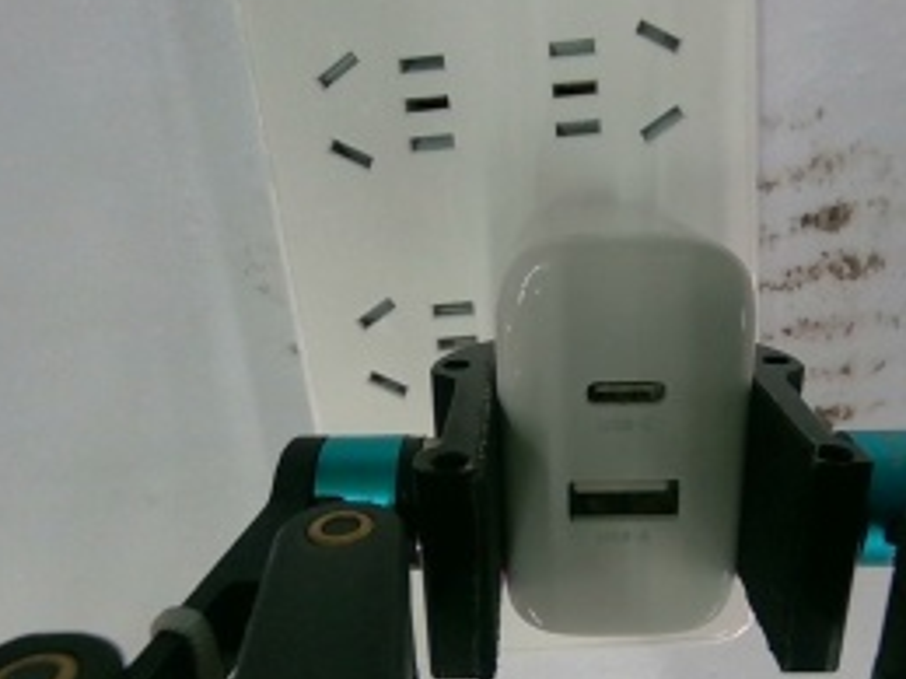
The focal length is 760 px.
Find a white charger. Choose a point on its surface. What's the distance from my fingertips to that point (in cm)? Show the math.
Where the fingertips would meet: at (594, 449), depth ≈ 11.2 cm
White charger: at (624, 344), depth ≈ 9.3 cm
Ahead = object depth − fingertip depth = 9.3 − 11.2 = -1.9 cm
Right of the fingertips ≈ 0.2 cm
Down from the fingertips ≈ -1.4 cm
Distance = √(ahead² + right² + down²) = √((-1.9)² + 0.2² + (-1.4)²) = 2.4 cm
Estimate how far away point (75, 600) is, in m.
0.197
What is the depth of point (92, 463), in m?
0.184
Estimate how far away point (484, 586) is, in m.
0.085
